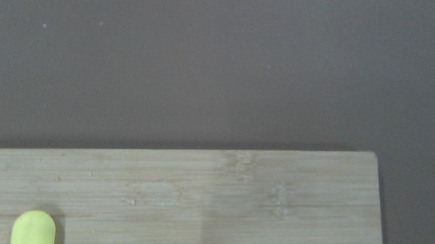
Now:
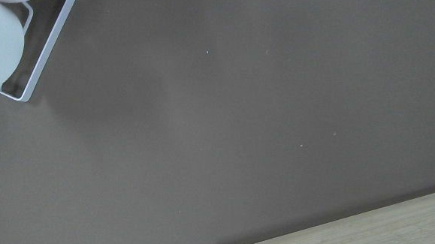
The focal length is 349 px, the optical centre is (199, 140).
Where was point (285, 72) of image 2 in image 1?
out of view
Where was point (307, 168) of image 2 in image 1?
[43, 58]
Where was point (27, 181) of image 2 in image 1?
out of view
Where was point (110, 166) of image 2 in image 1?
out of view
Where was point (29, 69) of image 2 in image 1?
out of view
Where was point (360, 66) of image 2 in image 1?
out of view
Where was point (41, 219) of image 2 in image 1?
out of view
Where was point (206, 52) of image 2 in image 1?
out of view
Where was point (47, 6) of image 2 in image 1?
out of view
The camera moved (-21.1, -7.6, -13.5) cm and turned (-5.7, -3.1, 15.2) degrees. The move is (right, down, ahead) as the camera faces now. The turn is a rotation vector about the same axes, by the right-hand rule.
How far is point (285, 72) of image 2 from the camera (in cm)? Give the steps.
Match in image 1: out of view, so can't triangulate
Estimated depth: about 35.5 cm
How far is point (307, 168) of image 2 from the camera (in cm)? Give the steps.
Match in image 1: (43, 58)
Lens distortion: small
With the camera's turn undone = (43, 58) rotated by (5.7, 3.1, -15.2) degrees = (41, 65)
Disparity in x = 41 - 307 = -266 px
Pixels from centre = 41 - 199 = -158 px
Depth = (focal length * move right - pixels from centre * move ahead) / disparity = (349 * (-21.1) - (-158) * (-13.5)) / (-266) = (-7363.9 - 2133) / (-266) = -9496.9 / (-266) = 35.7 cm
